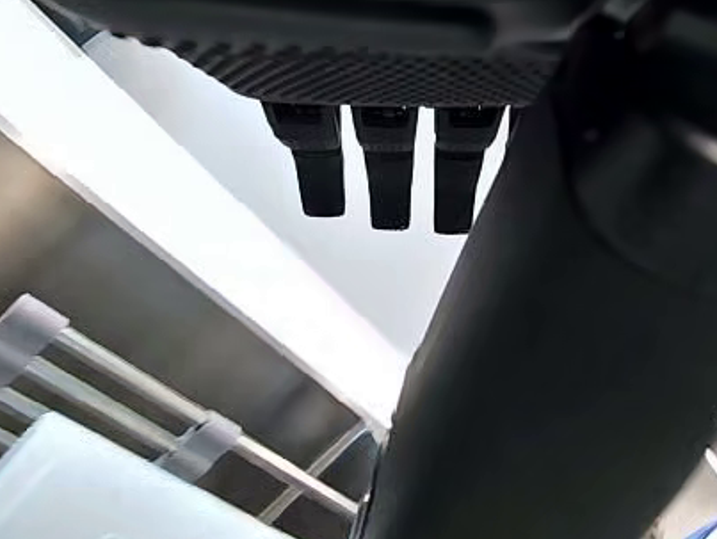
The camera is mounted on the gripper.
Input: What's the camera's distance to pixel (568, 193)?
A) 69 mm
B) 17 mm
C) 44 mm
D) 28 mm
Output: C
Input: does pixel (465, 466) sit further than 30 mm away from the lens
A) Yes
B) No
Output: A
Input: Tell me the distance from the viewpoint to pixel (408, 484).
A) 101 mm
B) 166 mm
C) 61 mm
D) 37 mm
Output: C
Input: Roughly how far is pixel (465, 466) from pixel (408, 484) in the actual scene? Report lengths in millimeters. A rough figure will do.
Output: 9 mm
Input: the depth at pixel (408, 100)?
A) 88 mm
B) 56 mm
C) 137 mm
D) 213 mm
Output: A
